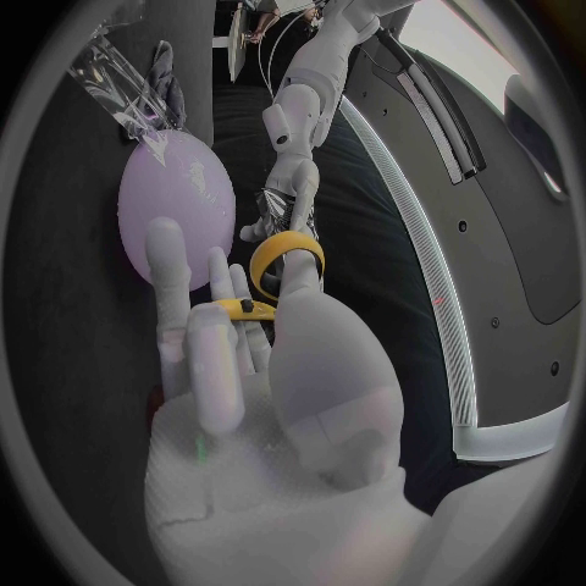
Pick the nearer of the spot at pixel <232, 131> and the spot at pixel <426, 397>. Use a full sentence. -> When the spot at pixel <232, 131> and the spot at pixel <426, 397> are compared by distance to the camera, the closer is the spot at pixel <426, 397>.
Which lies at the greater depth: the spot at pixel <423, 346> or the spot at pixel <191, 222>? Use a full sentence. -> Of the spot at pixel <423, 346> and the spot at pixel <191, 222>, the one farther from the camera is the spot at pixel <423, 346>.
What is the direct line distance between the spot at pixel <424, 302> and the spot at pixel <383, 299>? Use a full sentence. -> In the real scene, the spot at pixel <424, 302> and the spot at pixel <383, 299> are separated by 47.9 cm, point to point.
